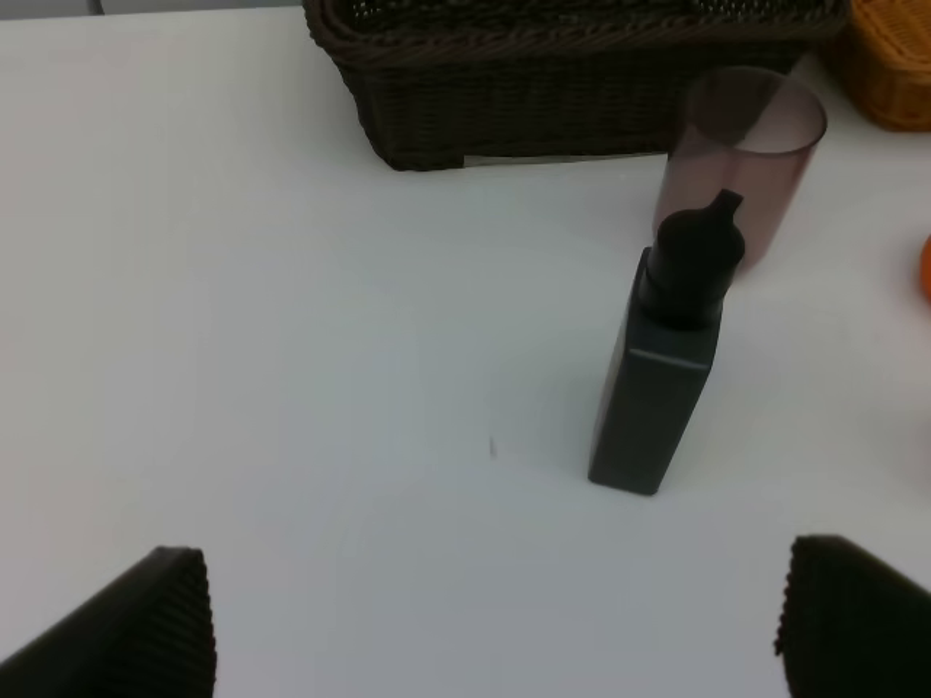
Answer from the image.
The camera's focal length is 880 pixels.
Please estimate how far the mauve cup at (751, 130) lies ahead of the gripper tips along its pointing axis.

37.1 centimetres

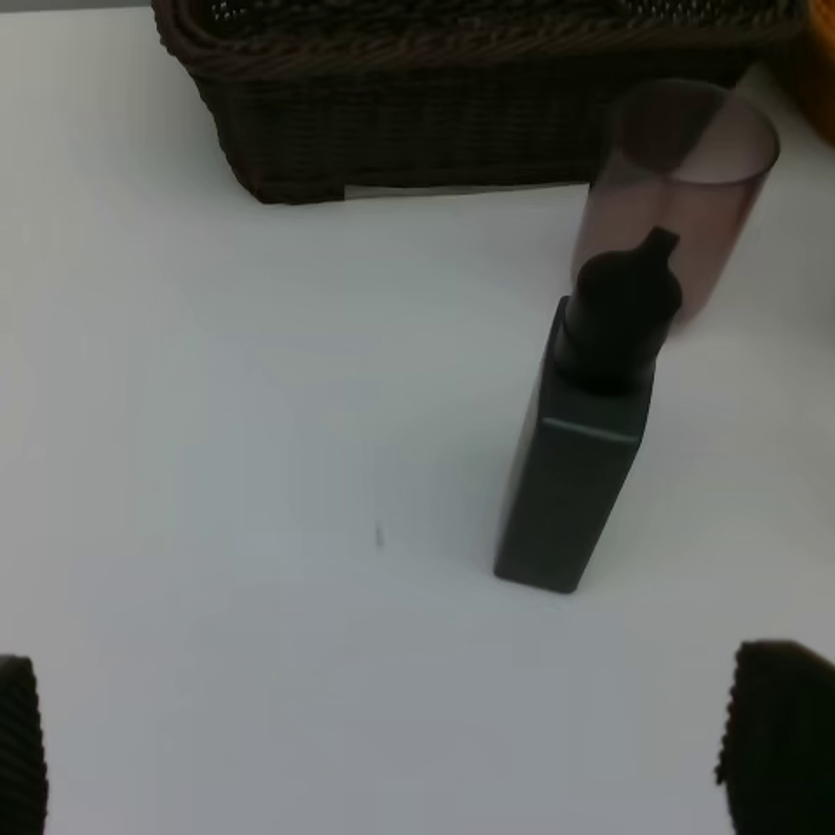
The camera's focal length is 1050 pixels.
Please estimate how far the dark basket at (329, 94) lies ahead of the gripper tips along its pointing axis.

38.5 centimetres

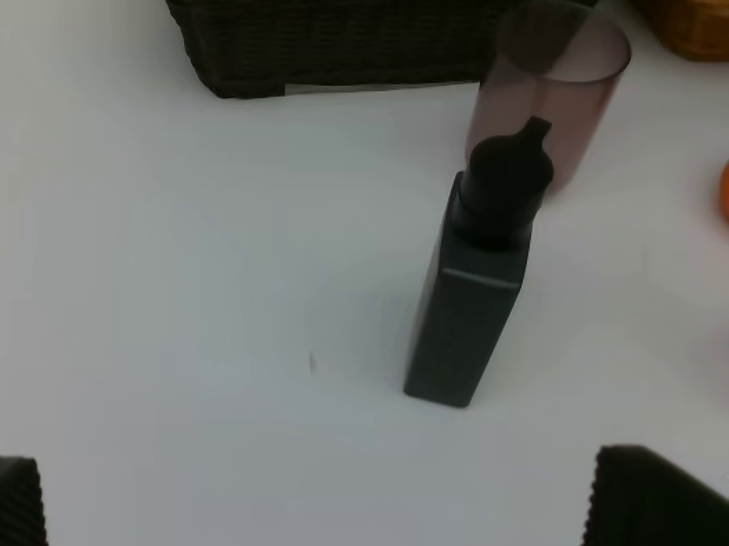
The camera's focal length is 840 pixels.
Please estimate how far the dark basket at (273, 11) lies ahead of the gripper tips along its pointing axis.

38.5 centimetres

